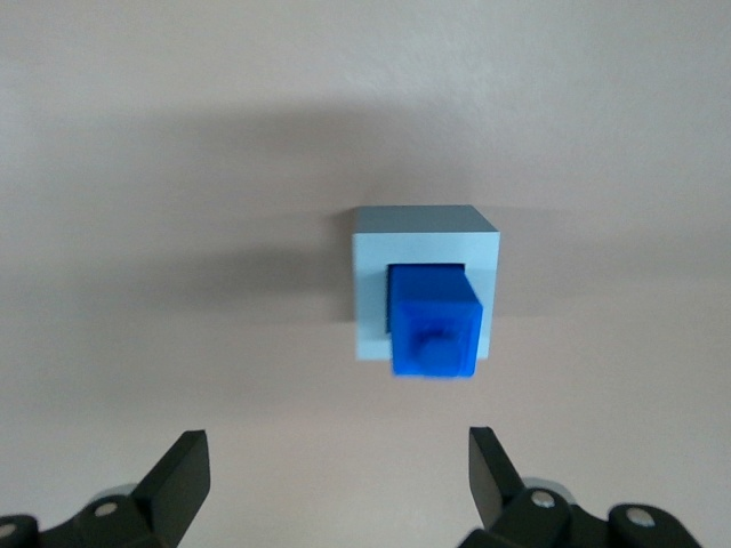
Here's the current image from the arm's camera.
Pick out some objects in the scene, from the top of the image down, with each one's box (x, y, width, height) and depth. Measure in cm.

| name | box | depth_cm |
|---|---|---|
| light blue box | [352, 206, 148, 154] | 27.5 |
| blue block | [388, 265, 95, 113] | 22.9 |

